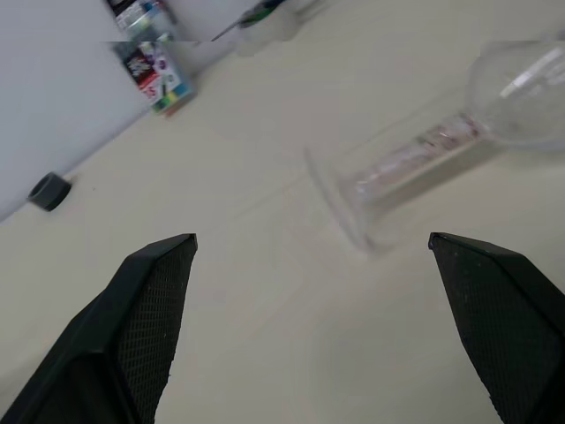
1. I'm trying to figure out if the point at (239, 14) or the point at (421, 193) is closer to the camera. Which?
point at (421, 193)
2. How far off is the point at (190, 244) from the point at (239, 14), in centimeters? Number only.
56.9
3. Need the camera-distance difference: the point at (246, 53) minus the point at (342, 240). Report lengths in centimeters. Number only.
32.8
